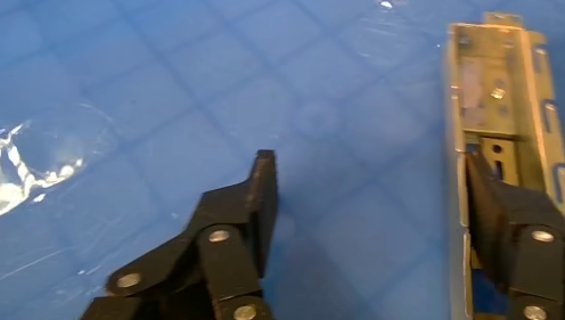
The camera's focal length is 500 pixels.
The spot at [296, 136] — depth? That's 19 centimetres.
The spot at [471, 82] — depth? That's 19 centimetres.
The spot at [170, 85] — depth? That's 21 centimetres.
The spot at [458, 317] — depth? That's 15 centimetres.
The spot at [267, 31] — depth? That's 22 centimetres.
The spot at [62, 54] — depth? That's 22 centimetres.
